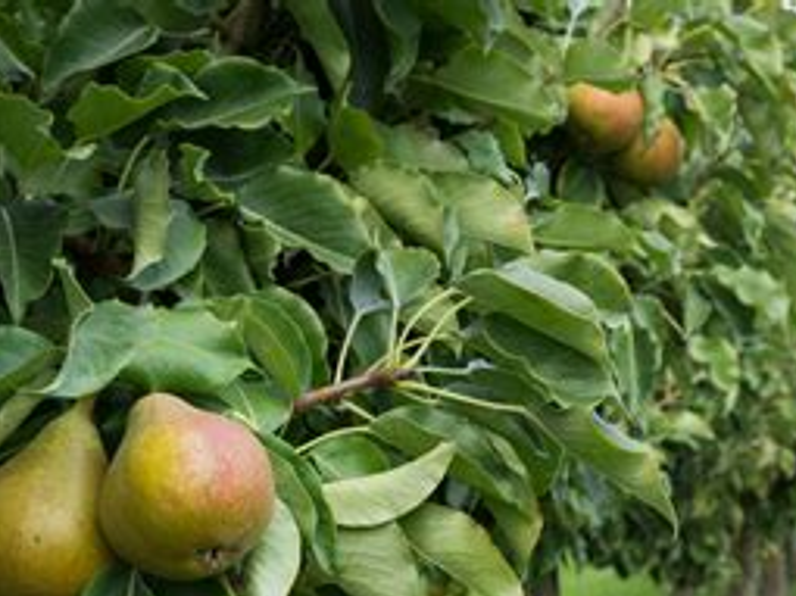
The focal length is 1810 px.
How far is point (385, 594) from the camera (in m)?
0.81
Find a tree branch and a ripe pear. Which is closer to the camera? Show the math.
Tree branch: at (351, 388), depth ≈ 84.5 cm
Ripe pear: at (42, 522), depth ≈ 76.5 cm
Depths: 76.5 < 84.5
Closer: ripe pear
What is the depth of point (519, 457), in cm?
88.4
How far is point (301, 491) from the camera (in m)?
0.78
